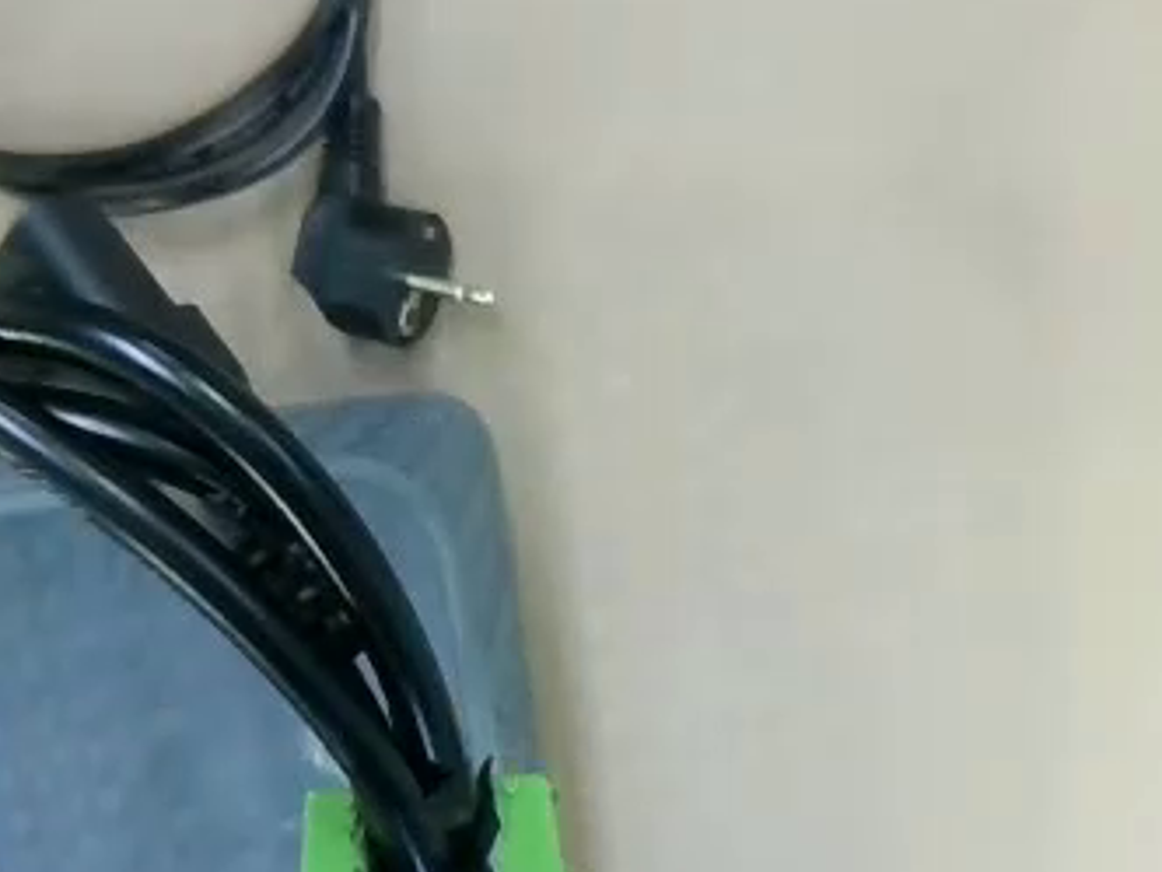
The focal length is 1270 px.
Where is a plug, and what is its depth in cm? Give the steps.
Position in the image: (372, 257)
Edge pixels: (294, 276), (408, 207)
Size in pixels = √((408 − 294)² + (276 − 207)²) = 133 px
True size ≈ 3.5 cm
Depth = focal length × true size ÷ size in pixels = 1270 × 3.5 ÷ 133 = 33.4 cm
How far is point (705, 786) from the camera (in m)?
0.389
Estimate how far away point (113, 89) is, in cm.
34.6
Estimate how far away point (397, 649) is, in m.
0.136
